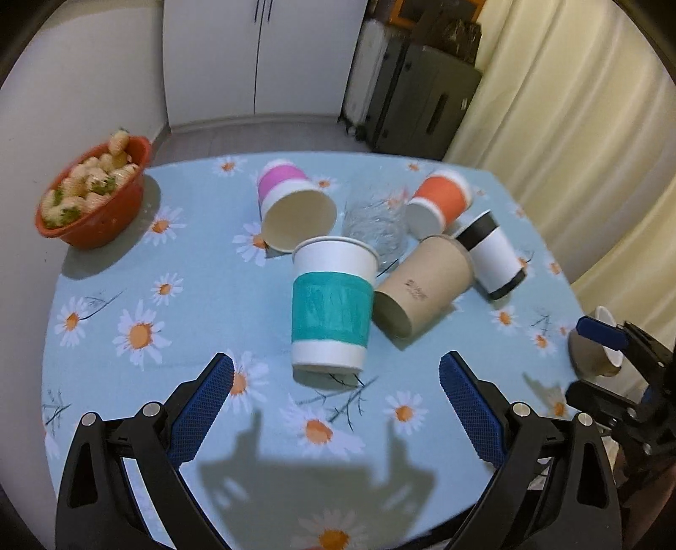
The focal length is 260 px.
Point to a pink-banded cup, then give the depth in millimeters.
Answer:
(292,203), 222 millimeters

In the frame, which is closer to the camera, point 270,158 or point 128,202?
point 128,202

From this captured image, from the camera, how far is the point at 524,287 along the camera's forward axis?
319 millimetres

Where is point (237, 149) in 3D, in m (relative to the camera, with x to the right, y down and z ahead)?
(-0.496, -0.649, 1.081)

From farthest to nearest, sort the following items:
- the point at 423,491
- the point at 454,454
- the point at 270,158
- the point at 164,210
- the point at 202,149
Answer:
1. the point at 202,149
2. the point at 270,158
3. the point at 164,210
4. the point at 454,454
5. the point at 423,491

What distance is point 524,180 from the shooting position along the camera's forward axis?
0.794 m

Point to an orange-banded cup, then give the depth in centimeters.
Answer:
(442, 201), 28.2 centimeters

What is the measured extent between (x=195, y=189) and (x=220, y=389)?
29.8 centimetres

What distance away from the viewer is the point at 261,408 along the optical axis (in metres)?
0.183

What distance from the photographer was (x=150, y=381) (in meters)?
0.169

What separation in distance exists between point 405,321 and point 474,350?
110 mm

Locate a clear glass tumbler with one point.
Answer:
(376, 224)

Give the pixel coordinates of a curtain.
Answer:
(571, 127)

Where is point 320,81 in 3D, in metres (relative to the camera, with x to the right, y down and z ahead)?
(-0.102, -1.116, 1.123)

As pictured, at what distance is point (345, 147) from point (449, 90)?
61.4 cm

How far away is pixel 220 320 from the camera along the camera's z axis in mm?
215

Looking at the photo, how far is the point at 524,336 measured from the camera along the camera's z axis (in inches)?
10.66

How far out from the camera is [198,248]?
0.819ft

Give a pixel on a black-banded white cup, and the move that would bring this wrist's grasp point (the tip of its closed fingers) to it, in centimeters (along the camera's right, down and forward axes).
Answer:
(492, 258), offset (17.4, -6.3, 12.8)

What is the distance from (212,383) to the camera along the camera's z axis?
9.0 centimetres

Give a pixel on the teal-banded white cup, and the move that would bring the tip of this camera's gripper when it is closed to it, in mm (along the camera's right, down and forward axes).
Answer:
(332, 309), offset (-5, -17, 46)

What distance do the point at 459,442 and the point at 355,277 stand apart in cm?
18.2

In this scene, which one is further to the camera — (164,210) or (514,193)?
(514,193)
